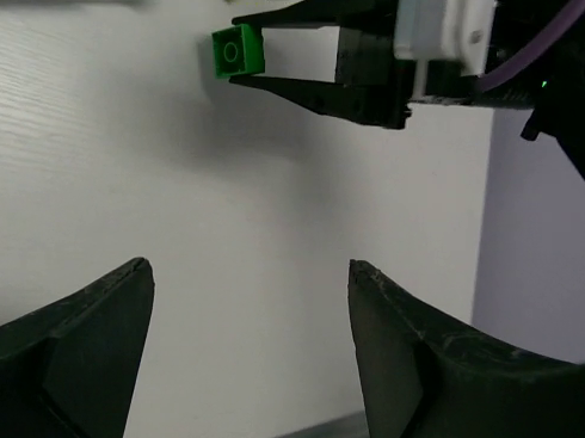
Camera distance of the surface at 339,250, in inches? ~19.4 in
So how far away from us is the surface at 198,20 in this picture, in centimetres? ~33.9 cm
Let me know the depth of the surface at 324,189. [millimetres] ~466 mm
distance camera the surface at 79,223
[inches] ~11.2 in
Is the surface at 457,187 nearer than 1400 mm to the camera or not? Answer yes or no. yes
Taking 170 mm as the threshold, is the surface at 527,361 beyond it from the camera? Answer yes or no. no
